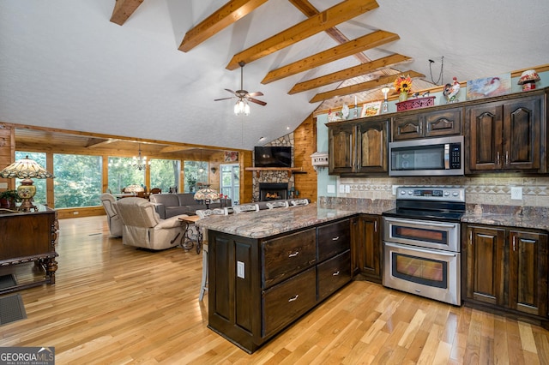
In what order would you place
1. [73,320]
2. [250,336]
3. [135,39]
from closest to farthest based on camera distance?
[250,336] → [73,320] → [135,39]

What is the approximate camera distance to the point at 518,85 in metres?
2.51

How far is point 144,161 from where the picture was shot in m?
9.97

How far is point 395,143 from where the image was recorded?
3029mm

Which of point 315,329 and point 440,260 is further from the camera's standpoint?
point 440,260

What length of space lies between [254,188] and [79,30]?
6625 millimetres

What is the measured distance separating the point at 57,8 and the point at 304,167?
7.16 metres

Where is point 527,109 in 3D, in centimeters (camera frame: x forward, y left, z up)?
(234, -229, 67)

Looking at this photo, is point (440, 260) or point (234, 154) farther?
point (234, 154)

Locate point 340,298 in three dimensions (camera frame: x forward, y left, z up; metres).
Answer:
(2.75, -0.70, -1.24)

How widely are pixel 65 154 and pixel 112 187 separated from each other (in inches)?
72.2

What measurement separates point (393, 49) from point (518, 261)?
395 centimetres

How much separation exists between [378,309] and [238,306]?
143 cm

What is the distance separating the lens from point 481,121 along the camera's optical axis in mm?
2561

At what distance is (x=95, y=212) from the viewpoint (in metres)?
9.54

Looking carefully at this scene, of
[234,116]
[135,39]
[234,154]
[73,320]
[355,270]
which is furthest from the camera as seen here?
[234,154]

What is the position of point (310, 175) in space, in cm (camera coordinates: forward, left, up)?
(896, -124, 25)

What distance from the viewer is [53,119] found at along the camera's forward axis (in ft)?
16.2

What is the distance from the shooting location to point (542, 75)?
2.49 meters

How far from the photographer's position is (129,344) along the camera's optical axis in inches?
79.8

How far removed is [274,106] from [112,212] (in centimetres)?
482

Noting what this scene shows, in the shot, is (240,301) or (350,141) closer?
(240,301)

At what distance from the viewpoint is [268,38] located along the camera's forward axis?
4.65 meters
